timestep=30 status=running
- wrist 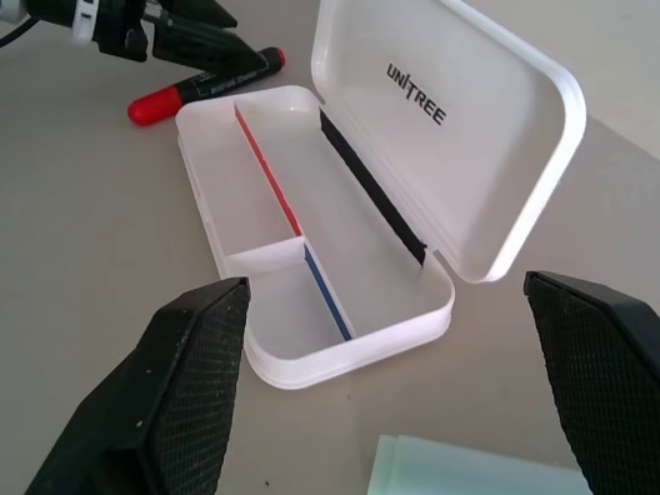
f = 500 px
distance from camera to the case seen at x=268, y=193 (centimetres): 25.9
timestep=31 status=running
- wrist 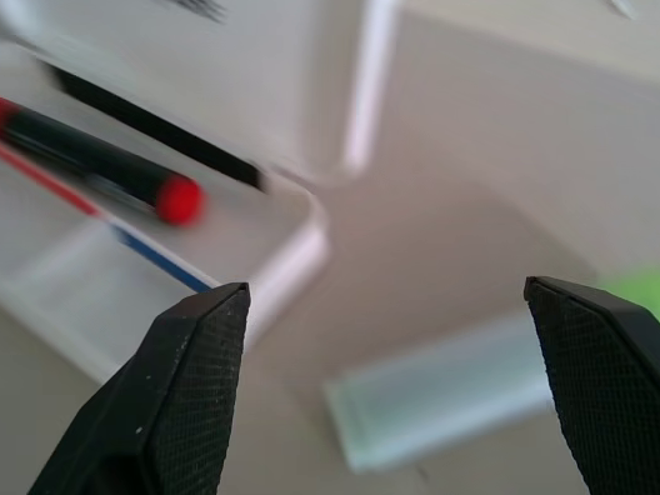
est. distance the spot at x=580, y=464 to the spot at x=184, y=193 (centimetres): 13.8
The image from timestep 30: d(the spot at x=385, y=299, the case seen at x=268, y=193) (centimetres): 9.0
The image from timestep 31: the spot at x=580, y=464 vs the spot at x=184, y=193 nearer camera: spot at x=580, y=464
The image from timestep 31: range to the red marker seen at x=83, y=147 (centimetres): 18.0
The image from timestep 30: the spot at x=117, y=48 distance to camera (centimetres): 29.8
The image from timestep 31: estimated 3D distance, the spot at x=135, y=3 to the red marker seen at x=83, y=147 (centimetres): 5.6
